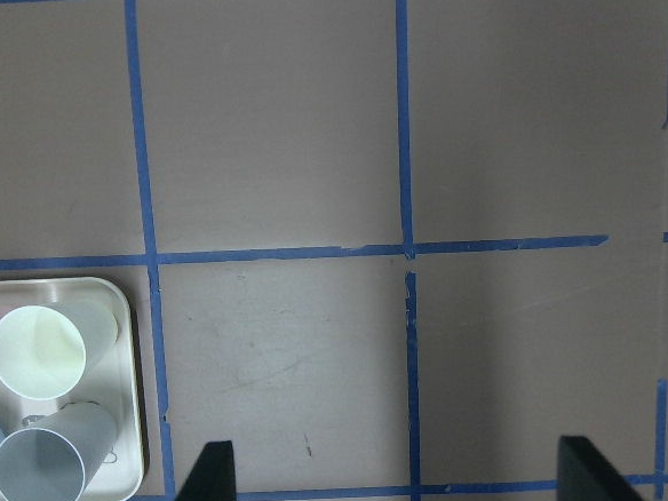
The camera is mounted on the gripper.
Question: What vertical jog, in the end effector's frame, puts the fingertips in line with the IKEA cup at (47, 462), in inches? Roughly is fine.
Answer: 6 in down.

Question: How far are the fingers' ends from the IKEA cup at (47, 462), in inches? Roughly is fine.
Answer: Roughly 17 in.

